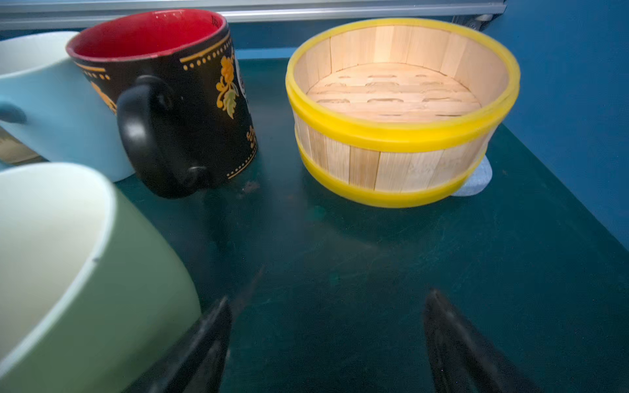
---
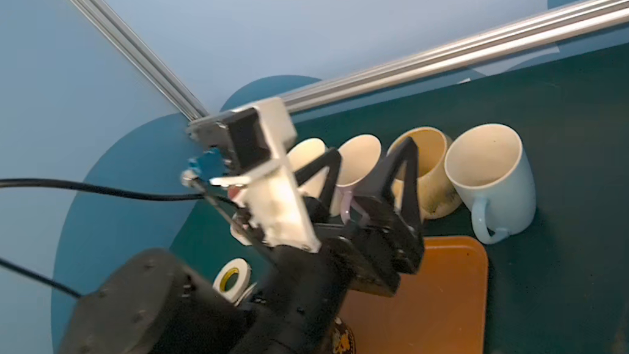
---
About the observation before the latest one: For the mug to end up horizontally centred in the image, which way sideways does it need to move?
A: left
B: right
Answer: B
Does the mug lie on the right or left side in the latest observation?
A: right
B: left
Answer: A
